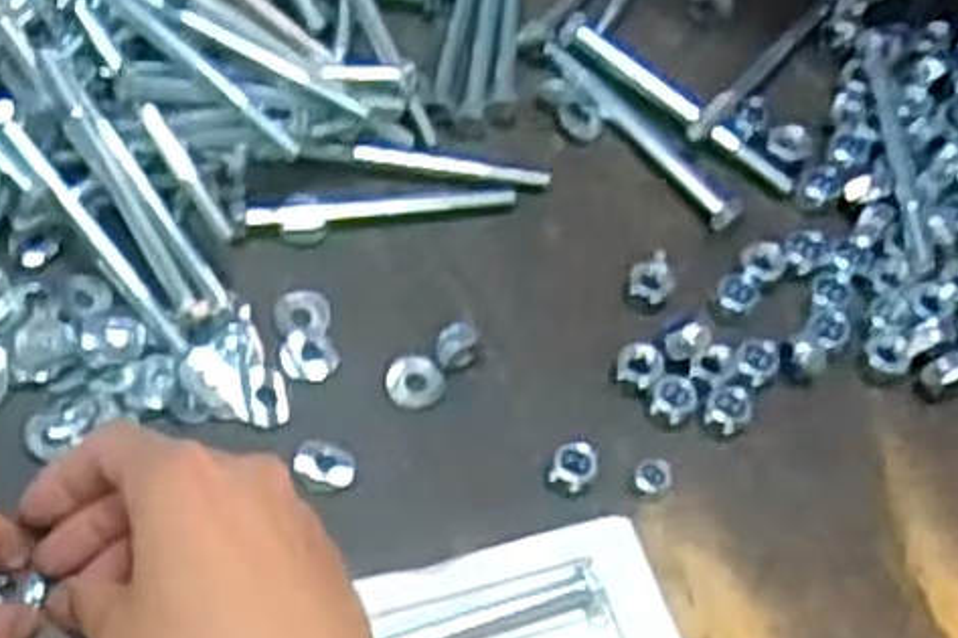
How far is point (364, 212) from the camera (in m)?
0.52
